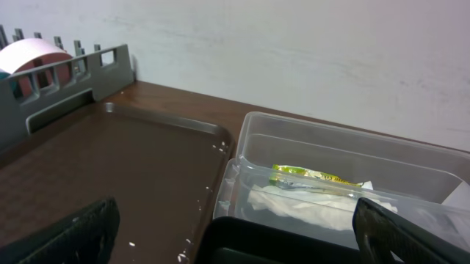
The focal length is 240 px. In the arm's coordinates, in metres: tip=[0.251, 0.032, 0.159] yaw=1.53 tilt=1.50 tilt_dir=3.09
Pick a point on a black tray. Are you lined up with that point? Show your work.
Black tray: at (279, 242)
Going straight down, the gripper lands: below the image
Error right in the image ≈ 0.062 m
Error up in the image ≈ 0.094 m
Image right, in the arm's axes = (cos(yaw), sin(yaw)) = (cos(1.53), sin(1.53)) = (0.041, 0.999)
Image up, in the arm's axes = (-sin(yaw), cos(yaw)) = (-0.999, 0.041)
Move = error right × image right + error up × image up = 0.062 × (0.041, 0.999) + 0.094 × (-0.999, 0.041) = (-0.091, 0.066) m
Goal = tip + move = (0.251, 0.032) + (-0.091, 0.066) = (0.160, 0.098) m
Length of the move = √((-0.091)² + 0.066²) = 0.112 m
Lined up (within 0.02 m)? 0.112 ≥ 0.02, so no
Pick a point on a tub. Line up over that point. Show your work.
Tub: at (330, 147)
Going straight down, the gripper lands: below the image
Error right in the image ≈ 0.155 m
Error up in the image ≈ 0.232 m
Image right, in the arm's axes = (cos(yaw), sin(yaw)) = (cos(1.53), sin(1.53)) = (0.041, 0.999)
Image up, in the arm's axes = (-sin(yaw), cos(yaw)) = (-0.999, 0.041)
Move = error right × image right + error up × image up = 0.155 × (0.041, 0.999) + 0.232 × (-0.999, 0.041) = (-0.225, 0.164) m
Goal = tip + move = (0.251, 0.032) + (-0.225, 0.164) = (0.026, 0.196) m
Length of the move = √((-0.225)² + 0.164²) = 0.278 m
Lined up to begin with (within 0.02 m)? 0.278 ≥ 0.02, so no
